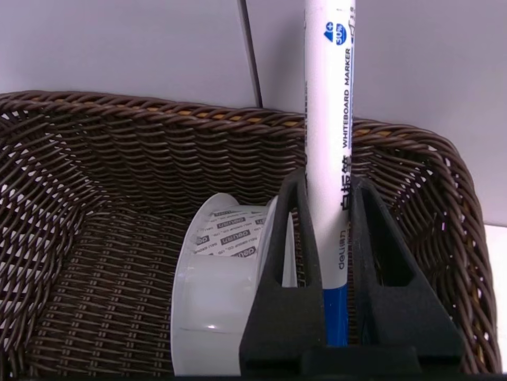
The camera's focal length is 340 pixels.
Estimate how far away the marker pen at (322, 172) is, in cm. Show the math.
Actual size ≈ 1.5 cm
Edges: (306, 172), (350, 172)
Size in pixels = 350 - 306 = 44 px
Depth = focal length · actual size / size in pixels = 340 · 1.5 / 44 = 11.6 cm
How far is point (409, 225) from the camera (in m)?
0.212
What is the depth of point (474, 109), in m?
0.180
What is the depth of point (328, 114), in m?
0.109
